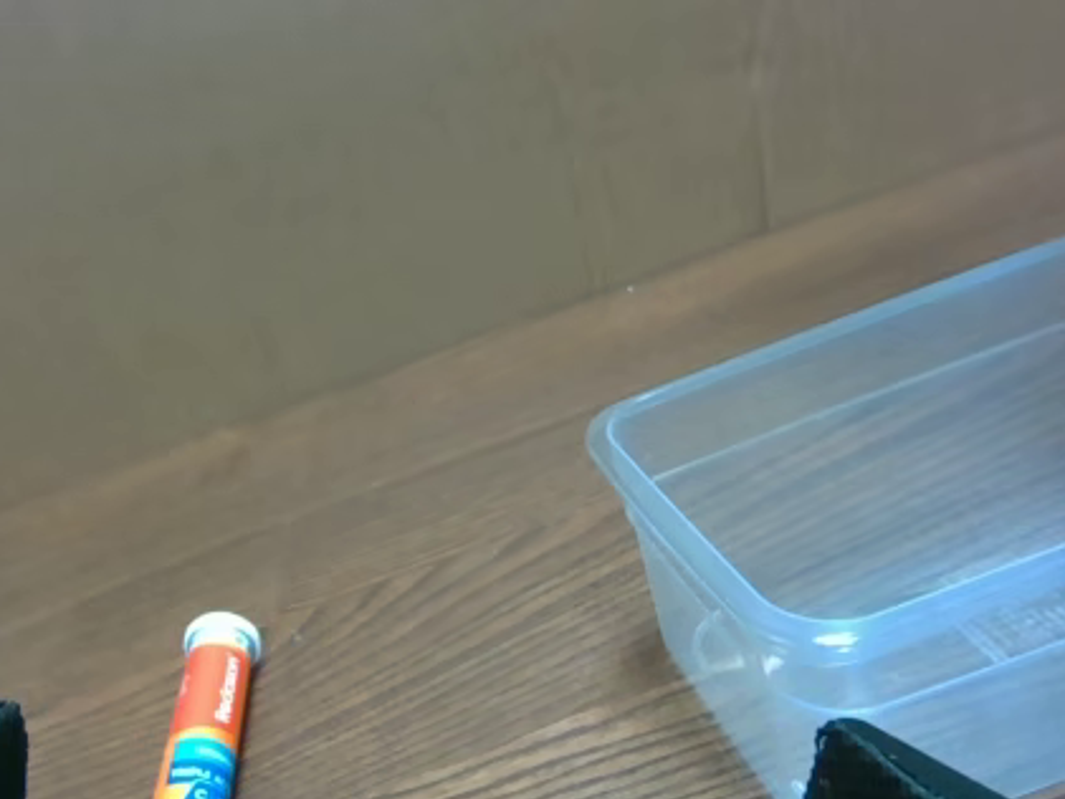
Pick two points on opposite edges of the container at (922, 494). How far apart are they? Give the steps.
True size ≈ 15.6 cm
Edges: (885, 305), (1064, 778)
Size in pixels = √((1064 − 885)² + (778 − 305)²) = 506 px
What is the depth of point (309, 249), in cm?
57.6
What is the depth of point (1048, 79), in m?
0.625
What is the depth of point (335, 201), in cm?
56.4
